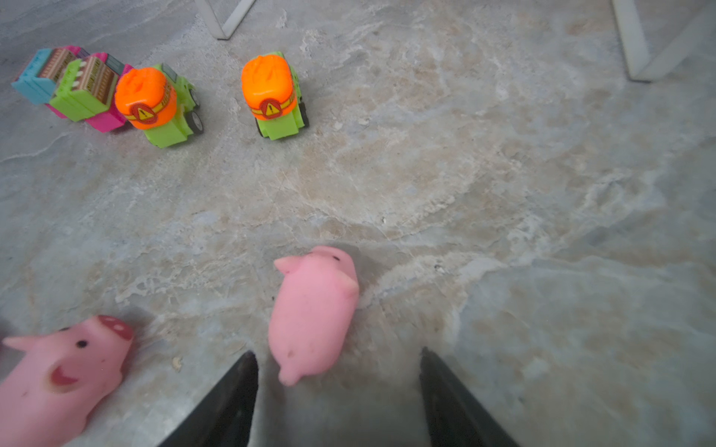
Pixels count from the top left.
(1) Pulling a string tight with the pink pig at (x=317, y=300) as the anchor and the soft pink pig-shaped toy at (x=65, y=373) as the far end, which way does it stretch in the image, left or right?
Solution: left
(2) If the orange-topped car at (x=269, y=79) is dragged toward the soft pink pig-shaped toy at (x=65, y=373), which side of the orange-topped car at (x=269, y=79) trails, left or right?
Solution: right
